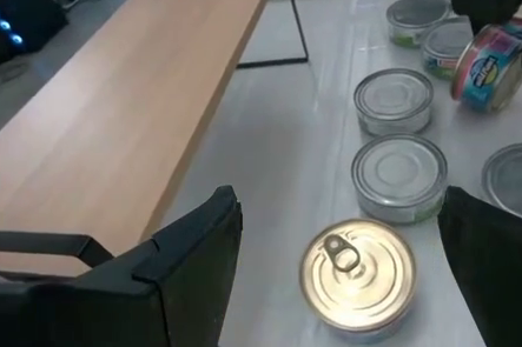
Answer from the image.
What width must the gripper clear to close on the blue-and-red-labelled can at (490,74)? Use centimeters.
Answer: 6.3 cm.
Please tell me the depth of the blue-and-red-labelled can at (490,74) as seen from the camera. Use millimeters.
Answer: 351 mm.
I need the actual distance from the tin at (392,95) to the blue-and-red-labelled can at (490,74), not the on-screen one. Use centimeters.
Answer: 10.0 cm.
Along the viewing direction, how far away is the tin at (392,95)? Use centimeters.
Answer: 41.4 cm.
